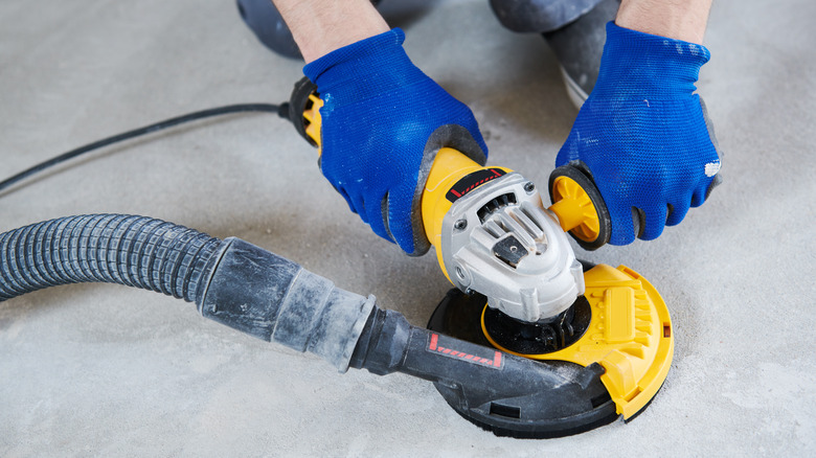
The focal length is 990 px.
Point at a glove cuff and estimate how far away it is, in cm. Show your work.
Location: (364, 68)
Endpoints: (312, 81), (409, 59)
Apparent size = sqrt((409 - 312)^2 + (81 - 59)^2) = 99 px
Physical size ≈ 8.0 cm
Depth = focal length * physical size / apparent size = 990 * 8.0 / 99 = 80.0 cm
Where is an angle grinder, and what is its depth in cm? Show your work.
Location: (533, 285)
Endpoints: (307, 78), (646, 405)
Apparent size = sqrt((646 - 307)^2 + (405 - 78)^2) = 471 px
Physical size ≈ 34.1 cm
Depth = focal length * physical size / apparent size = 990 * 34.1 / 471 = 71.7 cm
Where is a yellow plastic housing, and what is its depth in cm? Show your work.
Location: (621, 336)
Endpoints: (603, 265), (638, 411)
Apparent size = sqrt((638 - 603)^2 + (411 - 265)^2) = 150 px
Physical size ≈ 11.1 cm
Depth = focal length * physical size / apparent size = 990 * 11.1 / 150 = 73.3 cm
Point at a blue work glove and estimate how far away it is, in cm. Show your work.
Location: (387, 133)
Endpoints: (364, 41), (416, 254)
Apparent size = sqrt((416 - 364)^2 + (254 - 41)^2) = 219 px
Physical size ≈ 17.4 cm
Depth = focal length * physical size / apparent size = 990 * 17.4 / 219 = 78.7 cm
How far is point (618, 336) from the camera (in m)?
0.719
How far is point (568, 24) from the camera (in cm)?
98.5
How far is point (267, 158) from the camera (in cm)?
98.6
